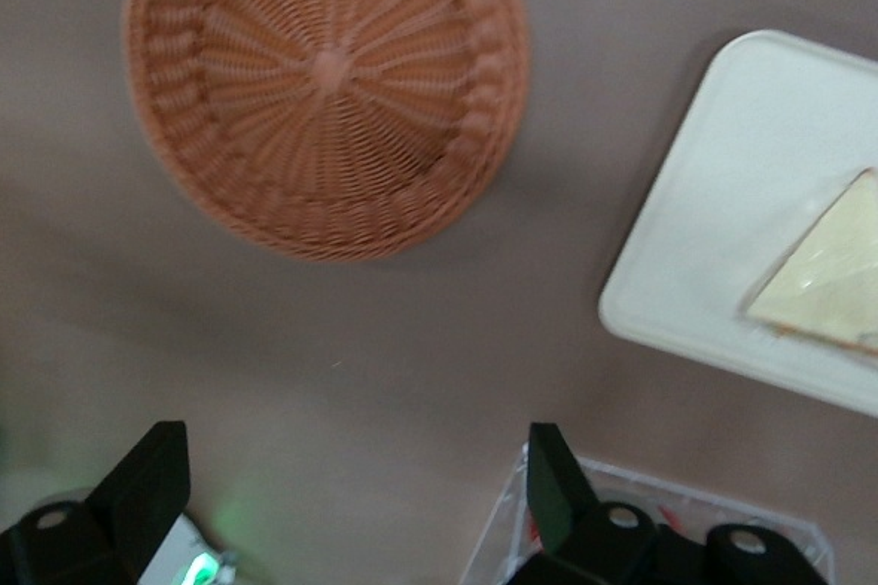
How big is the sideways gap from the hand to the basket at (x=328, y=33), and which way? Answer in cm.

Left by 4.6 cm

What is the depth value of the basket? Answer in cm.

44.7 cm

What vertical offset, in the gripper frame, lies between the basket and the gripper's approach axis? Answer in cm.

Up by 16.7 cm

